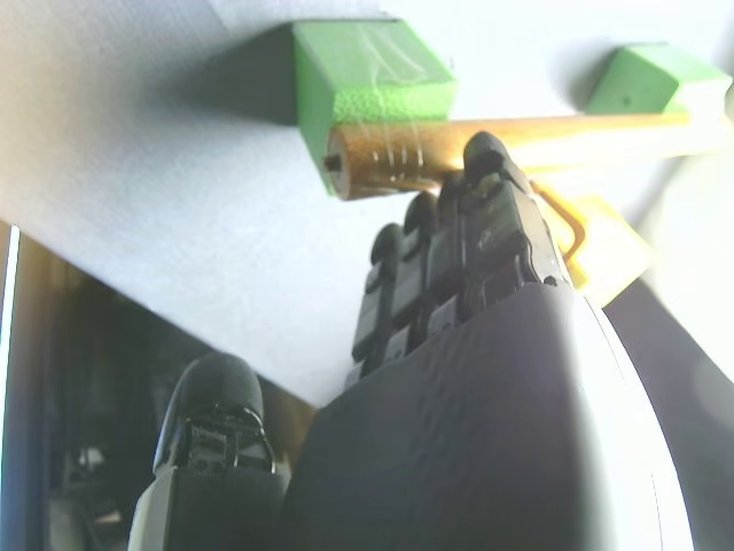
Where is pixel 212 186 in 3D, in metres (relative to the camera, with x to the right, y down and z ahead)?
(-0.110, -0.065, 0.231)

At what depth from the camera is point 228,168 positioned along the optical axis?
0.746ft

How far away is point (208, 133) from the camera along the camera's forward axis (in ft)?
0.68

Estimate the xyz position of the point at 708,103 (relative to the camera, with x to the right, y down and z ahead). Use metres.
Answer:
(0.234, -0.141, 0.274)

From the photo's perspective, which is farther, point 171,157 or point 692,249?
point 692,249

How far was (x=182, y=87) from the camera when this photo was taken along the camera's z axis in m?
0.18

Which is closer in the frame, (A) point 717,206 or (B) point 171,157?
(B) point 171,157

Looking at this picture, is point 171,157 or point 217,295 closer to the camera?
point 171,157

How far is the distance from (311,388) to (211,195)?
0.36 meters

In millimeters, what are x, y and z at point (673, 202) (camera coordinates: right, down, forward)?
(355, -115, 473)

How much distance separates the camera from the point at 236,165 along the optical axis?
22.8cm

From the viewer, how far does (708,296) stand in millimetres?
452

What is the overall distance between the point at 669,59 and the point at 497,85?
0.13 m

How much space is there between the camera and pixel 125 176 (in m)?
0.20

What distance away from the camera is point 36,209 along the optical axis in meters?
0.20

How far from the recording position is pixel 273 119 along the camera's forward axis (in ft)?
0.71

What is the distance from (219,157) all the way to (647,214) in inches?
21.08

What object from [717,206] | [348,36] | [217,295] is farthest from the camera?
[717,206]

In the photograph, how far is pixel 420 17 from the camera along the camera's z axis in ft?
0.68

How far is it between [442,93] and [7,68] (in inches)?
7.21

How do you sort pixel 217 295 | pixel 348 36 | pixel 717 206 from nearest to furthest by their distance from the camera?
1. pixel 348 36
2. pixel 217 295
3. pixel 717 206

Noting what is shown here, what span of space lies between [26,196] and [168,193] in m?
0.07
